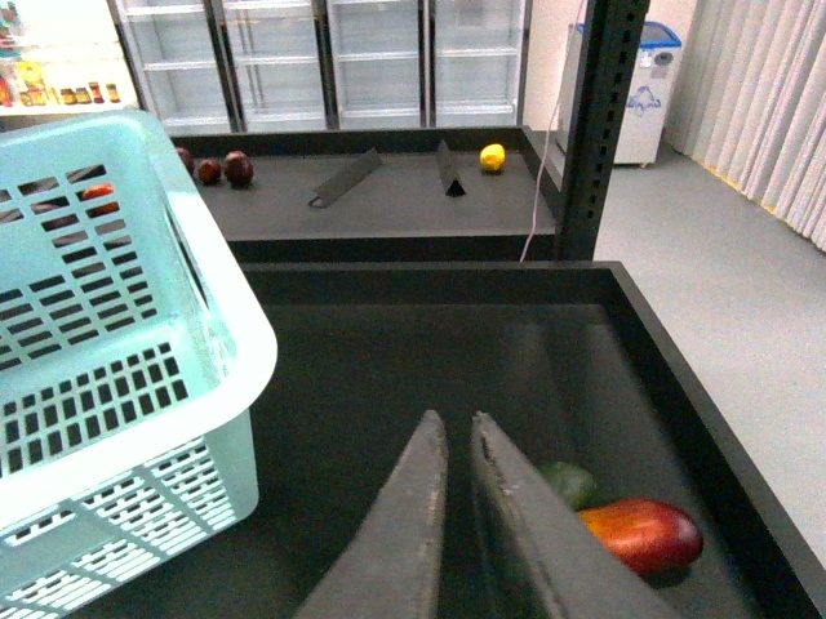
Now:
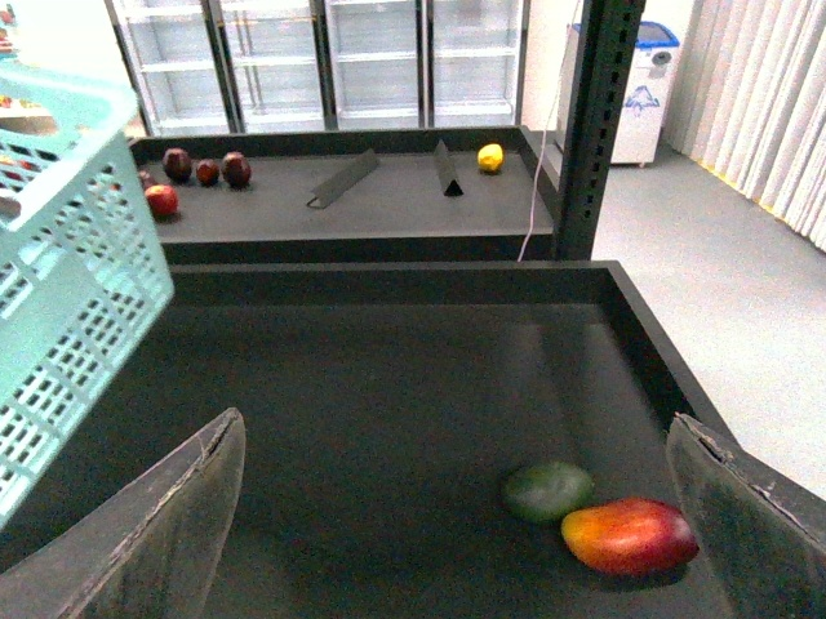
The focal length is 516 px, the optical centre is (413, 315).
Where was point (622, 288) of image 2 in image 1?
[625, 288]
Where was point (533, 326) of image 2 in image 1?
[536, 326]
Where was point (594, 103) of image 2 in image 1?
[597, 104]
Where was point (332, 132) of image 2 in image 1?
[333, 131]
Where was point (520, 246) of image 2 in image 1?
[523, 247]
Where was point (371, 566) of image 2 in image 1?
hidden
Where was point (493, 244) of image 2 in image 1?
[496, 244]
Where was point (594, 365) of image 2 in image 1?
[596, 365]
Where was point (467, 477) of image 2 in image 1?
[471, 477]
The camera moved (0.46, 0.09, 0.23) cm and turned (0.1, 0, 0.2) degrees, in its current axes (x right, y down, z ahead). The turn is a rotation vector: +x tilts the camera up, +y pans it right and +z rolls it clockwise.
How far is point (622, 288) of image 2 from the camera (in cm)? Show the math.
In image 1: (625, 288)
Lens distortion: small
Corrected for the turn = (625, 288) rotated by (-0.1, 0, -0.2) degrees = (625, 288)
Disparity in x = 625 - 622 = 3 px, too small to triangulate
Depth ~ 77.1 cm
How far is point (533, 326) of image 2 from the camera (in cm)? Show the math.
In image 1: (536, 326)
Lens distortion: small
Corrected for the turn = (536, 326) rotated by (-0.1, 0, -0.2) degrees = (536, 326)
Disparity in x = 536 - 533 = 3 px, too small to triangulate
Depth ~ 81.5 cm
